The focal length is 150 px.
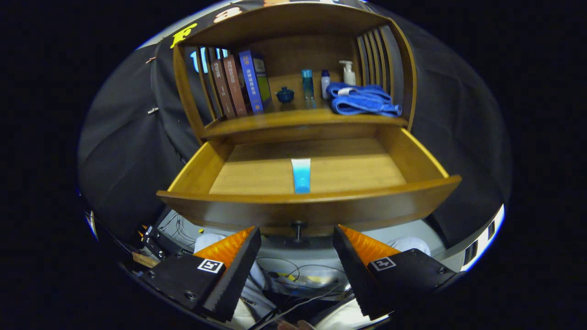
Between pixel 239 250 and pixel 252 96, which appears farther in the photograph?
pixel 252 96

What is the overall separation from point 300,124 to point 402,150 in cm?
28.7

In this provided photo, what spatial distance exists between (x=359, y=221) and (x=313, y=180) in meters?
0.184

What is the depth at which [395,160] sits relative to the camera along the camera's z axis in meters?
0.370

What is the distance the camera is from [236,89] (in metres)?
0.409

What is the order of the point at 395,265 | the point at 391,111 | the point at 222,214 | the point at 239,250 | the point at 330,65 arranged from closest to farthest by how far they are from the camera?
the point at 395,265 < the point at 239,250 < the point at 222,214 < the point at 391,111 < the point at 330,65

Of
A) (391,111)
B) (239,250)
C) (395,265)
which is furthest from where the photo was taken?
(391,111)

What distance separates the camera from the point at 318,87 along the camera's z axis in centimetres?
57.9

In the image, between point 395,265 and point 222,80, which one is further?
point 222,80

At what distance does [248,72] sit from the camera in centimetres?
37.9

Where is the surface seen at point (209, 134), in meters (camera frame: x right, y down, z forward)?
(-0.255, -0.125, 0.379)

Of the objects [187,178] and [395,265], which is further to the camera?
[187,178]

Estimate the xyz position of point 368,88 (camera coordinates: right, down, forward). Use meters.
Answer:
(0.237, -0.311, 0.382)

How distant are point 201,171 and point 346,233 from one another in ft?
1.253

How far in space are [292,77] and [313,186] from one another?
0.565 meters

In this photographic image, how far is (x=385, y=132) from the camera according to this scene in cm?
41.0

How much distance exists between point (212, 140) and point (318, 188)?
357mm

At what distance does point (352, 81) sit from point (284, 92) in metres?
0.278

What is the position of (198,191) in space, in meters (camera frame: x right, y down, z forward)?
(-0.253, 0.061, 0.329)

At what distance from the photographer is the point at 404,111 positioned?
0.305 meters

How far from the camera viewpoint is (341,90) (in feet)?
1.210

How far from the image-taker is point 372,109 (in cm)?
34.4

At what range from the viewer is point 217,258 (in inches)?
3.15
